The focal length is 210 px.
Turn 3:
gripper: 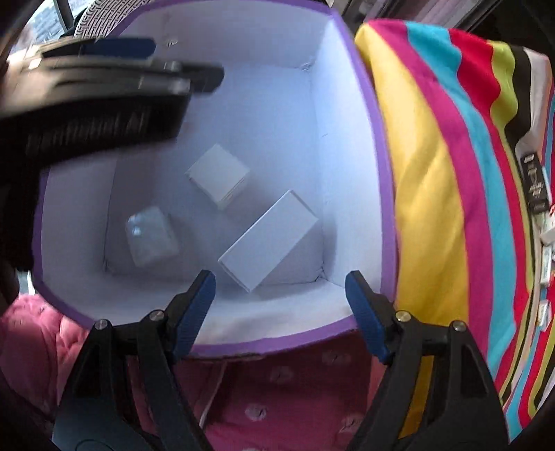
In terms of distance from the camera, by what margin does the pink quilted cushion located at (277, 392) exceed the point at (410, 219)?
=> about 0.024 m
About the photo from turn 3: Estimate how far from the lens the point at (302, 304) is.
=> about 0.132 m
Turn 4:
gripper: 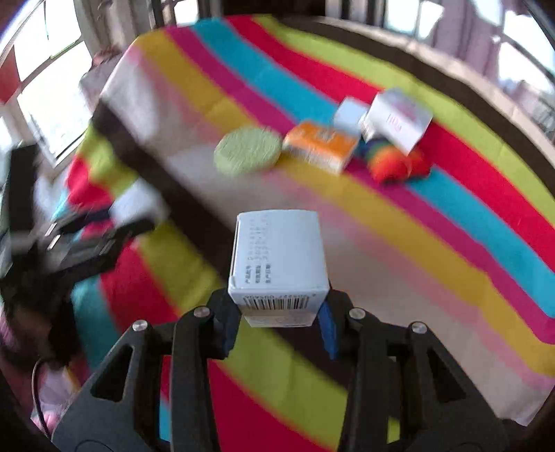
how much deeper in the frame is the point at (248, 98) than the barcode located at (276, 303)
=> about 0.173 m
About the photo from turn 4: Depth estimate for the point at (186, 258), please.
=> about 0.175 m
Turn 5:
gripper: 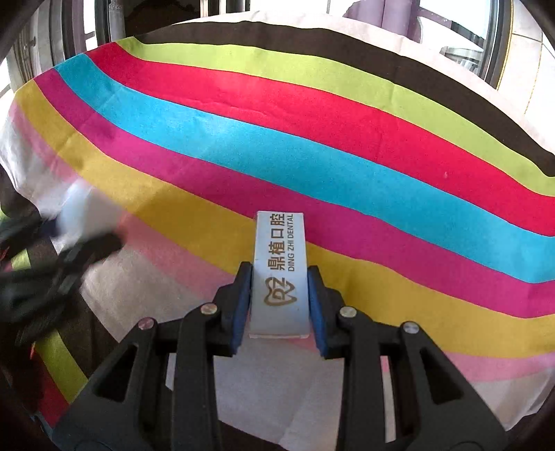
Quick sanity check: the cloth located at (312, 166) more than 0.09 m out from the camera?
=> yep
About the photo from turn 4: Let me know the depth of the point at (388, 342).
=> about 0.067 m
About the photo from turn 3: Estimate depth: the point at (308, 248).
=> about 0.171 m
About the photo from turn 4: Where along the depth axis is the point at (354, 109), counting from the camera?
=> about 0.230 m
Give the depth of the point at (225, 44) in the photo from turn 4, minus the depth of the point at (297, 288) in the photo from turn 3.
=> 0.088 m
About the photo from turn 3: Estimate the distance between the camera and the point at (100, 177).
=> about 0.131 m
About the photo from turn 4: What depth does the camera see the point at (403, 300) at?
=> about 0.148 m
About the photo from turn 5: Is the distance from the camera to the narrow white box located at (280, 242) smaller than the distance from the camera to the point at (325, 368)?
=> nope
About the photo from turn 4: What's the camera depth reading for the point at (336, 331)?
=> about 0.075 m
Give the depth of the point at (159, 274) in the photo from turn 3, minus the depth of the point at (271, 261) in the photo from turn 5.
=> 0.027 m
